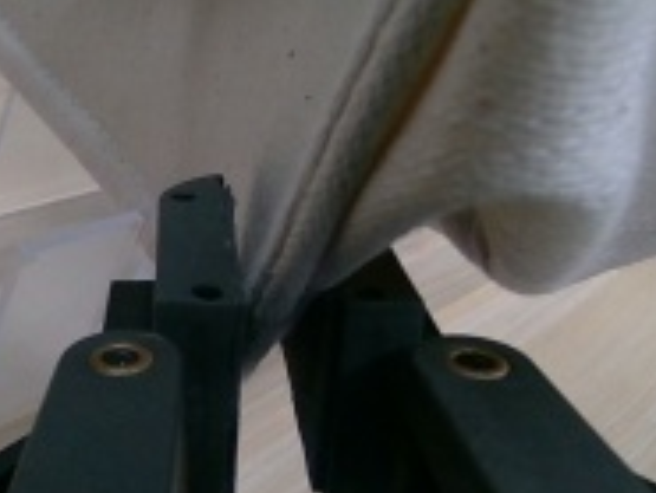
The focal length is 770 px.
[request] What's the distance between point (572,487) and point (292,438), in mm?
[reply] 169 millimeters.
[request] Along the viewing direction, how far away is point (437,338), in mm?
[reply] 84 millimeters.
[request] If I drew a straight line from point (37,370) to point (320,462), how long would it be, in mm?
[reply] 107 millimeters.
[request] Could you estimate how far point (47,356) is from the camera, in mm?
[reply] 169 millimeters.
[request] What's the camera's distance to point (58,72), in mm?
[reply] 147 millimeters.
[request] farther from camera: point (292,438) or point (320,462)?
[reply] Point (292,438).
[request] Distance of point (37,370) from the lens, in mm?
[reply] 172 millimeters.
